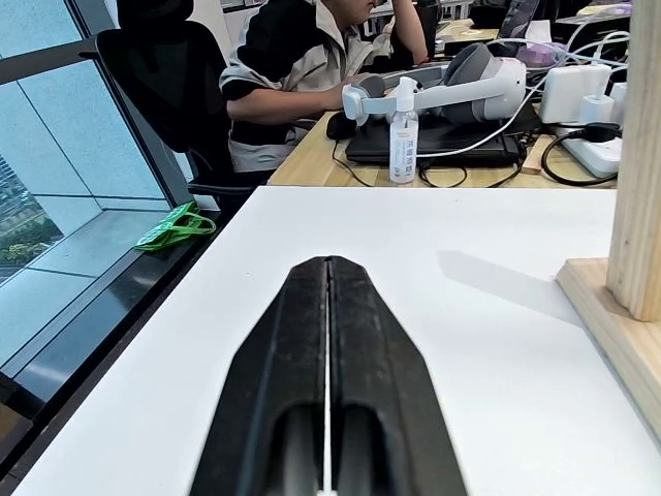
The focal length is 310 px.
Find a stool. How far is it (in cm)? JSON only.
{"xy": [631, 208], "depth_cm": 19.3}
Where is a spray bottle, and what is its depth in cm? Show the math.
Location: (403, 133)
Edges: (389, 130), (417, 130)
Size in pixels = 417 - 389 = 28 px
Physical size: about 3.8 cm
Distance = focal length * physical size / size in pixels = 310 * 3.8 / 28 = 42.1 cm
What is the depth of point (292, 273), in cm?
8.0
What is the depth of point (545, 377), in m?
0.225
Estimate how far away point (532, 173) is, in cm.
44.8
